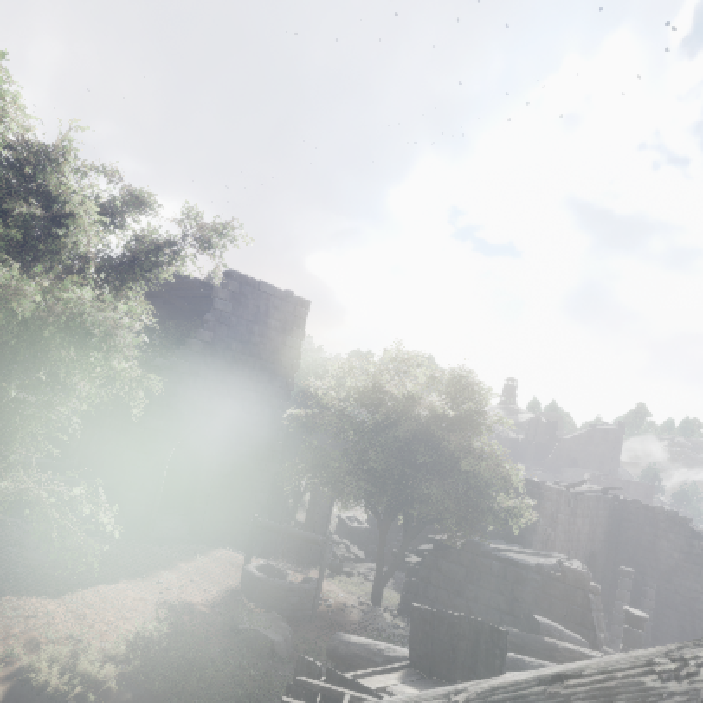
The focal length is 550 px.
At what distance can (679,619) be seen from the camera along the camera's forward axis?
29350 mm

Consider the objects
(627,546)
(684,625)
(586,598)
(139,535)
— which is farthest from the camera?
(627,546)

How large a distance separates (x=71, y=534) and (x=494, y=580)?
45.1 ft

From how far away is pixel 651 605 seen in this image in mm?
27714

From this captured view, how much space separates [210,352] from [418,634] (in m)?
14.8

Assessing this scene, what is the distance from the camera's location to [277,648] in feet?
34.5

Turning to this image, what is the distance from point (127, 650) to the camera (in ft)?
26.8

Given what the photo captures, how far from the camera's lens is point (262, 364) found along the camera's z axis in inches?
824

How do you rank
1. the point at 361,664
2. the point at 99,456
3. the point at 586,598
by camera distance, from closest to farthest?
the point at 361,664 < the point at 586,598 < the point at 99,456

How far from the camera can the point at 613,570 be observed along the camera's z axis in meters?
31.7

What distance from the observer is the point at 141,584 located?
11518 millimetres

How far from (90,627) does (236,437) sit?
11.5 metres

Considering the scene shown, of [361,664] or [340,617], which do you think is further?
[340,617]

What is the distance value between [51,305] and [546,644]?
10.2 metres

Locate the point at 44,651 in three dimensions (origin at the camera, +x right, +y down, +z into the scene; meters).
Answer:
(-4.67, 4.58, 7.62)

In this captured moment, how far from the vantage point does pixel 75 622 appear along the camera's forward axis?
861 cm

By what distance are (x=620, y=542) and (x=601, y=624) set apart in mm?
20273

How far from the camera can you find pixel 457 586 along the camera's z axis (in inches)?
631

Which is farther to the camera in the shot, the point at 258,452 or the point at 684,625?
the point at 684,625

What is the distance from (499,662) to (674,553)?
98.1 feet

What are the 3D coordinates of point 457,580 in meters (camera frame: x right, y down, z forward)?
(2.92, 6.65, 16.07)

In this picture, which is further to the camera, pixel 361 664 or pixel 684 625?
pixel 684 625

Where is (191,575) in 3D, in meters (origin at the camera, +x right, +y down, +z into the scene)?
(-4.12, 5.74, 13.35)
